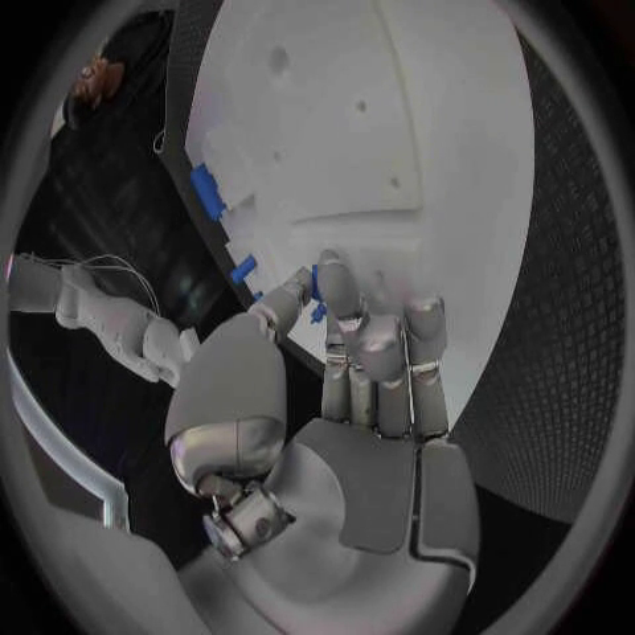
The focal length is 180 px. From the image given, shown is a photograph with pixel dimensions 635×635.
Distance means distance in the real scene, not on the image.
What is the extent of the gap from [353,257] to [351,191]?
0.118ft

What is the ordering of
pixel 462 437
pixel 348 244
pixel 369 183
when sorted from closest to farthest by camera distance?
pixel 369 183 → pixel 348 244 → pixel 462 437

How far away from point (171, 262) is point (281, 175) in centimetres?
67.1

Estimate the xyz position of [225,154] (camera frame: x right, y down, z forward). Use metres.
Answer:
(-0.094, -0.129, 0.135)

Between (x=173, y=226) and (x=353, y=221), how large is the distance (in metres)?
0.684

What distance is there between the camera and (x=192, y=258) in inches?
22.51

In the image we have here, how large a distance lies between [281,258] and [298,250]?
2.02 inches

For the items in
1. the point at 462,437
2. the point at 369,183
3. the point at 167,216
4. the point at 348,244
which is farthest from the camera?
the point at 167,216

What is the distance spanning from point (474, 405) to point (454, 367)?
0.162ft

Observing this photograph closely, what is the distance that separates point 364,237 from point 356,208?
1.7cm

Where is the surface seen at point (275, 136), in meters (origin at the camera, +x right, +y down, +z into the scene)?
(-0.031, -0.099, 0.098)

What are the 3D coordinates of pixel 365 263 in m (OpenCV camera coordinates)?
(0.029, -0.028, 0.113)

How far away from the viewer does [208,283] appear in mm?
659

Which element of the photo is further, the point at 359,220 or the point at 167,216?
the point at 167,216

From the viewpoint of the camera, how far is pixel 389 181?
0.236 feet

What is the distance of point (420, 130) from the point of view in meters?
0.055

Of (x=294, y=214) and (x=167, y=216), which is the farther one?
(x=167, y=216)

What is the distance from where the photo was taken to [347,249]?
0.380 ft

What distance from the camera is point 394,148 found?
2.41 inches

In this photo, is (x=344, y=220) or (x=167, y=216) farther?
(x=167, y=216)

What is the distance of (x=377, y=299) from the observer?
12.3 centimetres

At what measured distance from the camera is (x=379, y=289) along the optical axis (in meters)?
0.117

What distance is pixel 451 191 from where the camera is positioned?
0.199 feet
